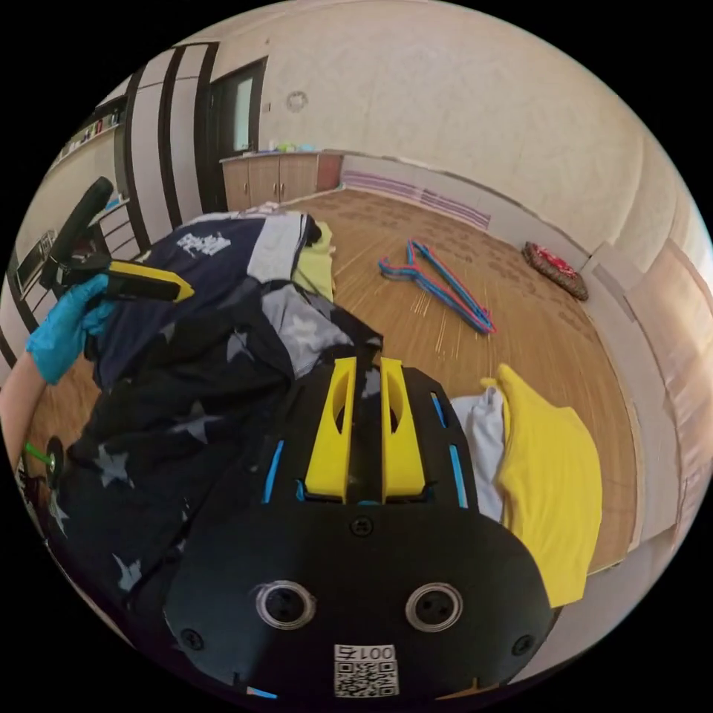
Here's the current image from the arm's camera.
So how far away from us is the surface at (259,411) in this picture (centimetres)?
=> 22.4cm.
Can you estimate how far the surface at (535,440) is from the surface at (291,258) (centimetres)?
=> 51.1cm.
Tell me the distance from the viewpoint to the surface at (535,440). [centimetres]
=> 16.4cm.
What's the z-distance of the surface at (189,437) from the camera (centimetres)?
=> 19.1cm.
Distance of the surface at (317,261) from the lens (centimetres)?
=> 42.8cm.
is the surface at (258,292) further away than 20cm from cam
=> Yes.
